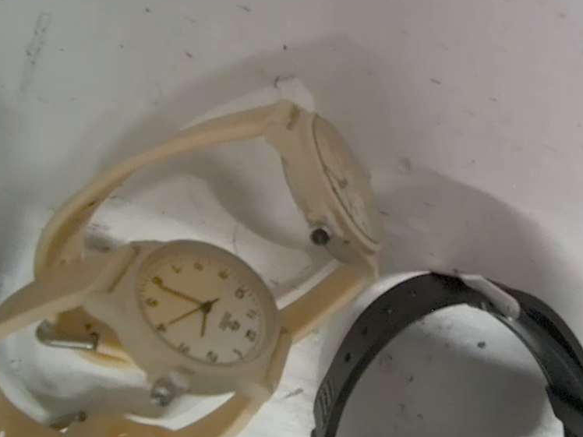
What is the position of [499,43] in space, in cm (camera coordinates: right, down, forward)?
(5.0, -3.9, 11.5)

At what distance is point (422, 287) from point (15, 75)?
0.343ft

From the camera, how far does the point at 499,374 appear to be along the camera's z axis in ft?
0.453

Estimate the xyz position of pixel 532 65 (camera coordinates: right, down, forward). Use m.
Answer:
(0.058, -0.034, 0.116)

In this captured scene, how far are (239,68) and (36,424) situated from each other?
0.100 metres

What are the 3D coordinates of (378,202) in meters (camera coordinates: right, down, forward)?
(0.022, -0.004, 0.130)

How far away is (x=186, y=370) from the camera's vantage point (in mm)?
105

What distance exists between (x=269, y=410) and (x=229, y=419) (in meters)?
0.028

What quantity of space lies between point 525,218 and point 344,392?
2.39 inches

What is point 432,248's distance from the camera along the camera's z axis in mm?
131

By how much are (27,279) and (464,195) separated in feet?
0.362

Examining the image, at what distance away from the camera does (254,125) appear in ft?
0.346

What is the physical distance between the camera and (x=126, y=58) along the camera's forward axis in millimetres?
127

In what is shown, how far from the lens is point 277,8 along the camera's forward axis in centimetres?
12.0

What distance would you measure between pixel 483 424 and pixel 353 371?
0.149ft

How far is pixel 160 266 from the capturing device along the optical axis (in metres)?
0.114

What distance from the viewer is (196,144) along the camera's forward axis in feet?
0.365

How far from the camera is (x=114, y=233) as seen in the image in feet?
0.461
